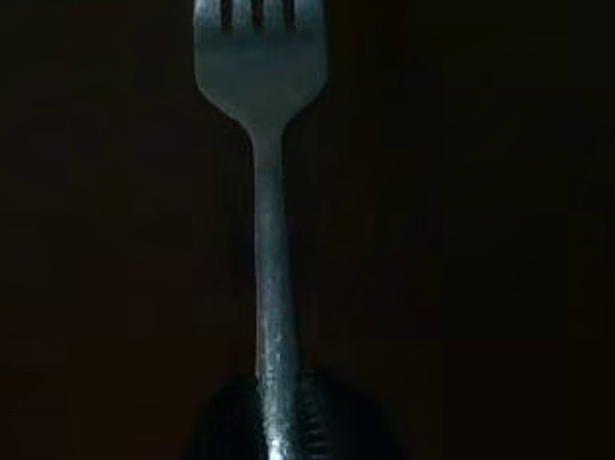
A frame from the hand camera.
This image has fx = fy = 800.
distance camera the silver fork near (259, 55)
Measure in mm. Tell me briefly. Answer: Its depth is about 127 mm.
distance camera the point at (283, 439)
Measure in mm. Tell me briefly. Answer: Its depth is about 87 mm.
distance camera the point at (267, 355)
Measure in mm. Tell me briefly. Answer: Its depth is about 100 mm.
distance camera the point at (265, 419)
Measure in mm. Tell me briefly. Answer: Its depth is about 89 mm.
